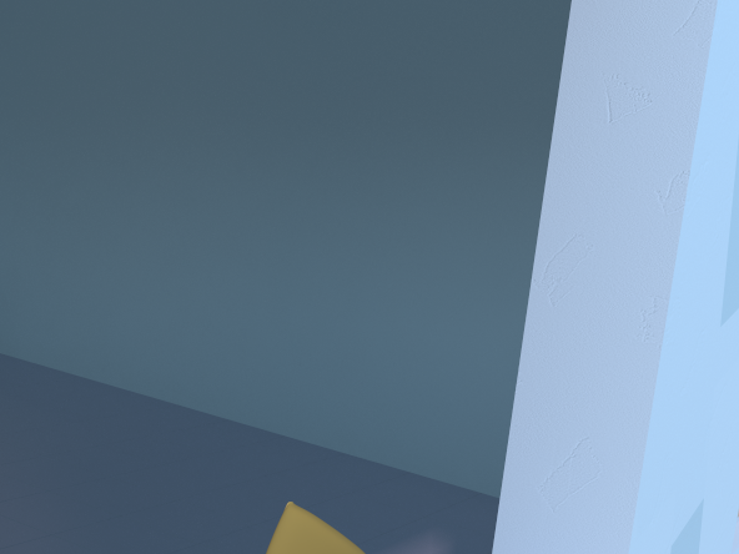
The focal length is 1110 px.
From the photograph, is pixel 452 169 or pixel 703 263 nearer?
pixel 703 263

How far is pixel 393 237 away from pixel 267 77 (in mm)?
1207

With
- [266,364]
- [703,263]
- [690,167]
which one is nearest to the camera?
[690,167]

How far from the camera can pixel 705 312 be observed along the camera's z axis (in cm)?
173

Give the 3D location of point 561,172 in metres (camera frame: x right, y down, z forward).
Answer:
(0.27, -0.15, 1.62)

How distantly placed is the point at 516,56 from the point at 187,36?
6.60 feet

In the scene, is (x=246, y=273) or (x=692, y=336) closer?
(x=692, y=336)

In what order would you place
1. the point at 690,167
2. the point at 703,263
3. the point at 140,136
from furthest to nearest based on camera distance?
1. the point at 140,136
2. the point at 703,263
3. the point at 690,167

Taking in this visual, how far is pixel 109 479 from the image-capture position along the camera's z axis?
461 cm

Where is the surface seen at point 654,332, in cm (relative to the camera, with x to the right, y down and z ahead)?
(39, 8, 155)

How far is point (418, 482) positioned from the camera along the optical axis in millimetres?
5241

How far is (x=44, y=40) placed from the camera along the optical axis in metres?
6.86

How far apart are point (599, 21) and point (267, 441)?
4.33 m

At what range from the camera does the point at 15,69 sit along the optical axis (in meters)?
6.99

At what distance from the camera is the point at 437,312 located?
5.34 meters

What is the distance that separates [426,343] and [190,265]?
1.57 metres

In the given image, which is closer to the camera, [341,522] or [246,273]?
[341,522]

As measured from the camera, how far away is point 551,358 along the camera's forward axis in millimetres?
1624

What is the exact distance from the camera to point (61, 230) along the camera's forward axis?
6766 millimetres

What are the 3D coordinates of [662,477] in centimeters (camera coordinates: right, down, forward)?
(43, 30, 166)

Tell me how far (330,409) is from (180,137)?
180 cm

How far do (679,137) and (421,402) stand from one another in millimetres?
3921

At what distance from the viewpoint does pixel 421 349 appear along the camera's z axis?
5.37 m
